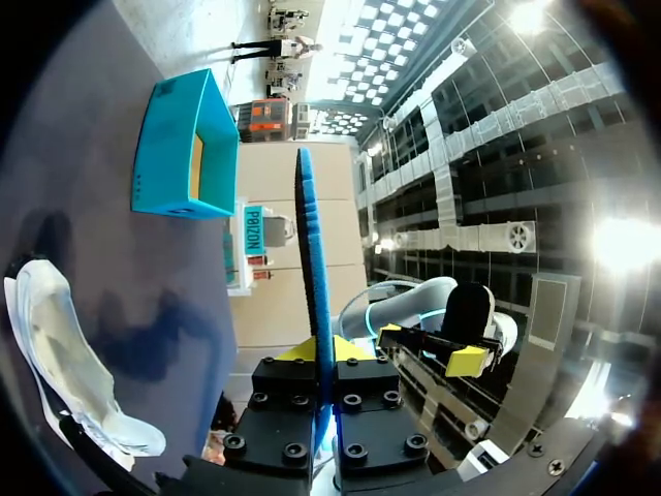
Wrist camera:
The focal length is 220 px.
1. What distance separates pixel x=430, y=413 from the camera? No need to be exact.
4.1 m
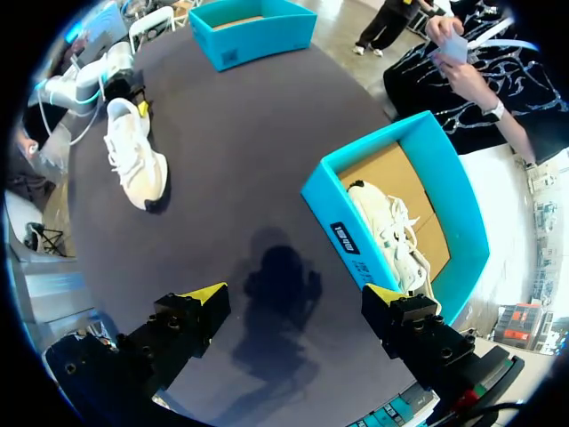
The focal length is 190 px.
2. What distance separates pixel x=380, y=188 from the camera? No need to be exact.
0.4 m
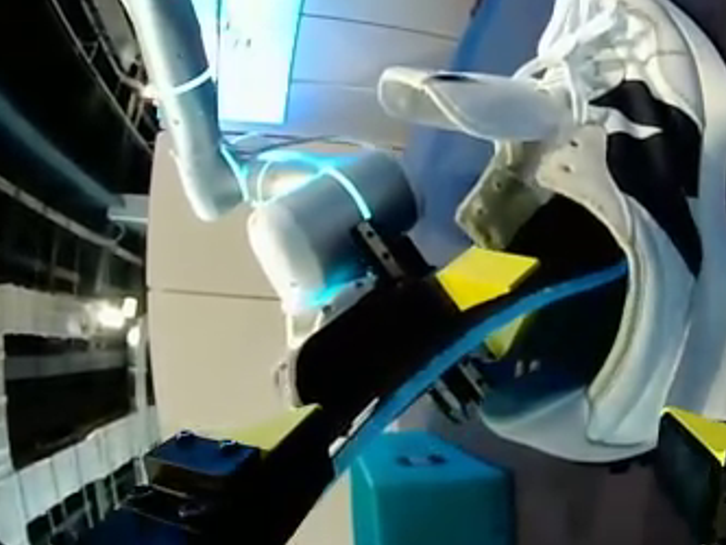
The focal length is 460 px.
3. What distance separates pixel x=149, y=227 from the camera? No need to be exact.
2.2 m
